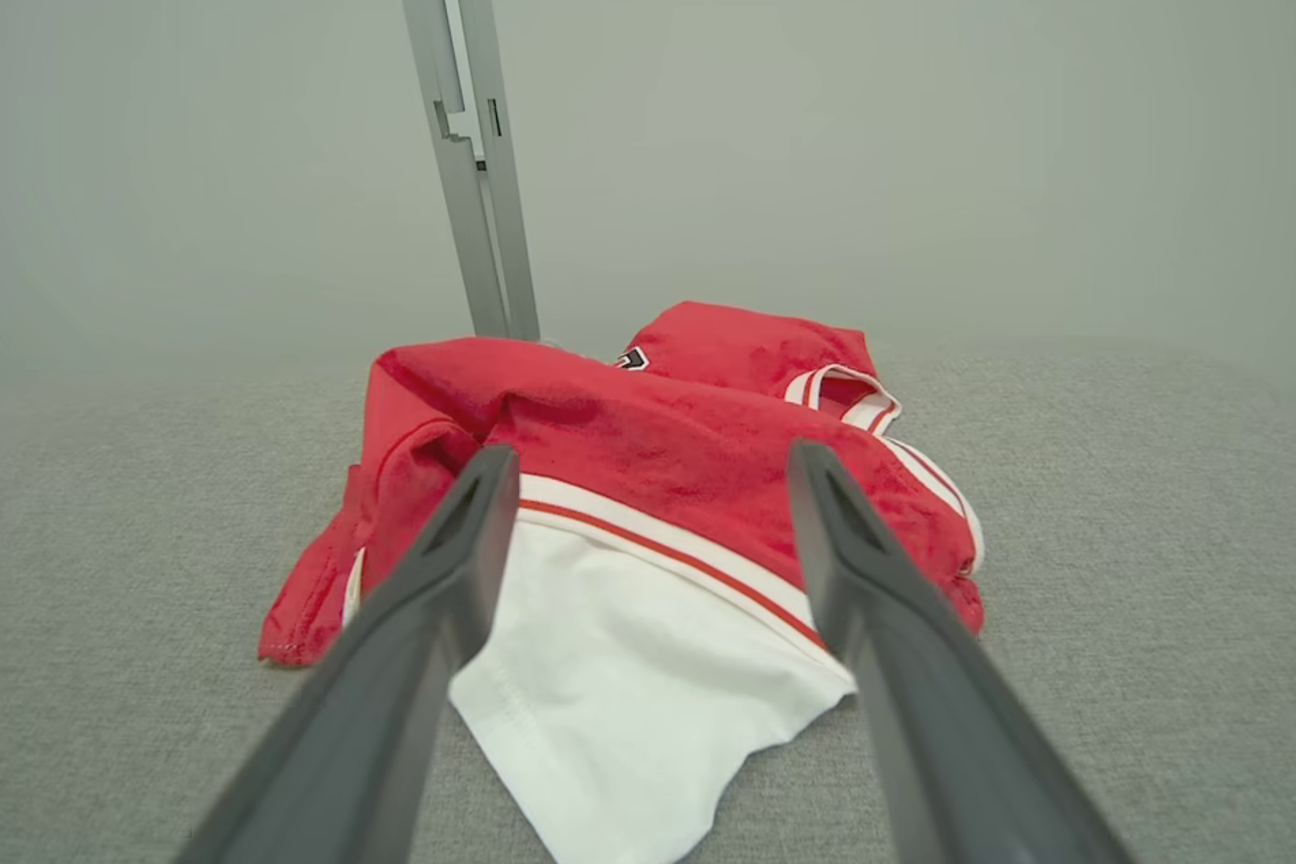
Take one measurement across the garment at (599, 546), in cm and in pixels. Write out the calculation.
Actual size ≈ 18.8 cm
Edges: (443, 342), (755, 748)
Apparent size = √((755 − 443)² + (748 − 342)²) = 512 px
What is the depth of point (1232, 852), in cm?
17.6
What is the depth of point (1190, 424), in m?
0.35
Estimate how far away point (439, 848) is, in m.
0.19
